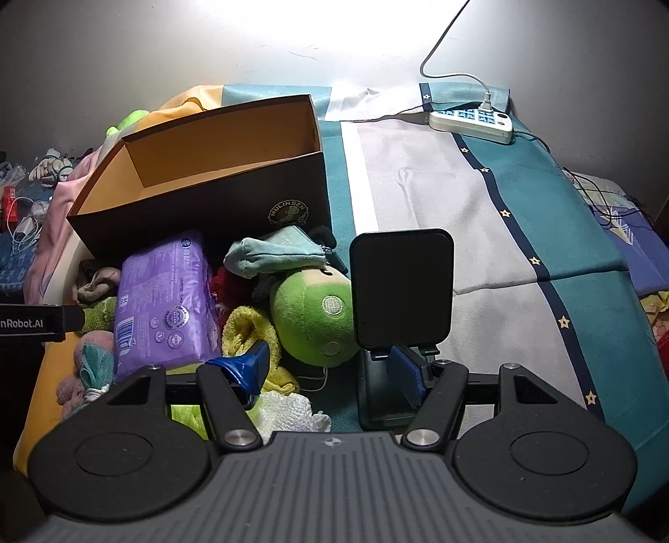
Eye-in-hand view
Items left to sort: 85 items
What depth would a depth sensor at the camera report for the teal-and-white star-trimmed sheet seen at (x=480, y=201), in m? Around 0.39m
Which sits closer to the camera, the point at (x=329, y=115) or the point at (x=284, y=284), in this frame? The point at (x=284, y=284)
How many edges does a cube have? A cube has 12 edges.
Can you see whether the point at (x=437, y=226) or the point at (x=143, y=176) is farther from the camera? The point at (x=143, y=176)
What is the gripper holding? Nothing
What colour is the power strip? White
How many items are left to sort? 85 items
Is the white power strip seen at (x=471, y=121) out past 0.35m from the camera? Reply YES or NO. YES
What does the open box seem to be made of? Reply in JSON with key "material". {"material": "cardboard"}
